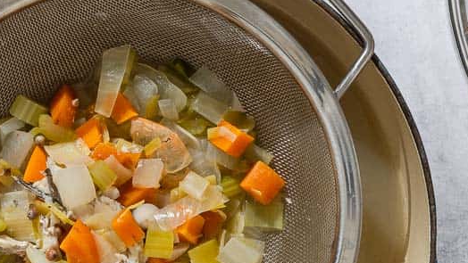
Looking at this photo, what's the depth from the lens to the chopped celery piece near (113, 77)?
Depth: 50.4 centimeters.
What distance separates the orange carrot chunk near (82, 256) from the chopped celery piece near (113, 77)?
I'd say 7.8 centimeters.
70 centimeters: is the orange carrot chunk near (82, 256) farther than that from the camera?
No
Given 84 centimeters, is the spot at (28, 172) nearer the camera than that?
Yes
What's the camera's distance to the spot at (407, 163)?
The camera is 49.2 centimeters from the spot at (407, 163).
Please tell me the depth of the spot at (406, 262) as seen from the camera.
I'd estimate 49.8 centimeters.
